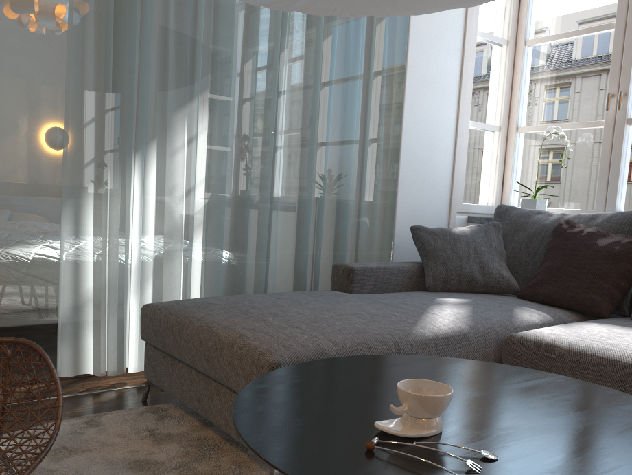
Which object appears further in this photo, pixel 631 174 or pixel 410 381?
pixel 631 174

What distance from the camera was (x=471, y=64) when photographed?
12.2 ft

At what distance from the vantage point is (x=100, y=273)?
246 centimetres

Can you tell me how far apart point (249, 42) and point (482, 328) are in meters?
1.63

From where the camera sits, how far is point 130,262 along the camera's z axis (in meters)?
2.53

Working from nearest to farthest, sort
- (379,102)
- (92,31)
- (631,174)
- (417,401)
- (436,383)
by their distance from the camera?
1. (417,401)
2. (436,383)
3. (92,31)
4. (379,102)
5. (631,174)

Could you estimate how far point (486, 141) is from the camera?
127ft

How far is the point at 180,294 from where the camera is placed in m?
2.68

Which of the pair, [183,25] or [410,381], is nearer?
[410,381]

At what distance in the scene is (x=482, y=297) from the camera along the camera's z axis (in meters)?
2.79

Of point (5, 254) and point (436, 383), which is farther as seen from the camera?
point (5, 254)

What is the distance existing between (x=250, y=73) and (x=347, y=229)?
95 centimetres

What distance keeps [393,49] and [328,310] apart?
1.73m

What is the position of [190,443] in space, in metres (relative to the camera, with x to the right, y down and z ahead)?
(-0.42, 0.69, 2.00)

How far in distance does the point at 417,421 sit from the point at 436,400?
5cm

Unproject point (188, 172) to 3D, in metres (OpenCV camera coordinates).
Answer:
(-0.56, -0.28, 2.66)

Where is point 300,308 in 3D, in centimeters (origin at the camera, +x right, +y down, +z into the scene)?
(-6, 26, 222)

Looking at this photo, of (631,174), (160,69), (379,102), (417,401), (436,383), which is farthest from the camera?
(631,174)

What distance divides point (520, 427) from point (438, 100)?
9.24ft

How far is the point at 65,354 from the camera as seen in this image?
7.85 feet

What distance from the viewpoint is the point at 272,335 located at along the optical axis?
1836mm

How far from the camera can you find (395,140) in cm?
340

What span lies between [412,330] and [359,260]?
1.30 m
